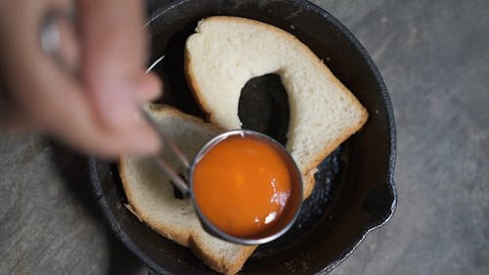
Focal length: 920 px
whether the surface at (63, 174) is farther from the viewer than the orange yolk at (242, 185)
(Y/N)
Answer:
Y.
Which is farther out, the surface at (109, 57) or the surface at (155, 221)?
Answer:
The surface at (155, 221).
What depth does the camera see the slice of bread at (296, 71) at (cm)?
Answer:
53.6 cm.
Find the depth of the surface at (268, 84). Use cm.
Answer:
54.8 cm.
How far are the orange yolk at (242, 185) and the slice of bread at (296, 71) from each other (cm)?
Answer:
9.8 cm.
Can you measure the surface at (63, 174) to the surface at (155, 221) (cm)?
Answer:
7.0 cm.
